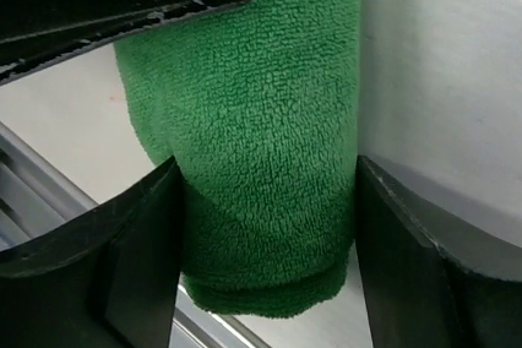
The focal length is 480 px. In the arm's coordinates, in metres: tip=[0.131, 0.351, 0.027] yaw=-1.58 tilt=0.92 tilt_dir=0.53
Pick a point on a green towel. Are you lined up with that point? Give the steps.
Green towel: pixel (244, 92)
Spot straight below the gripper: (270, 167)
Offset right in the image ≈ 0.012 m (measured in the arm's xy plane; from this camera angle, the point appears left of the landing spot)
Offset up in the image ≈ 0.026 m
Image right, in the arm's axes = (cos(yaw), sin(yaw)) = (cos(-1.58), sin(-1.58)) = (-0.009, -1.000)
Image up, in the arm's axes = (-sin(yaw), cos(yaw)) = (1.000, -0.009)
Move = offset right * image right + offset up * image up = 0.012 * (-0.009, -1.000) + 0.026 * (1.000, -0.009) = (0.026, -0.012) m
Goal = tip + move = (0.131, 0.351) + (0.026, -0.012) = (0.157, 0.339) m
Length of the move = sqrt(0.026^2 + (-0.012)^2) = 0.029 m
Lined up (within 0.02 m)? 0.029 >= 0.02, so no
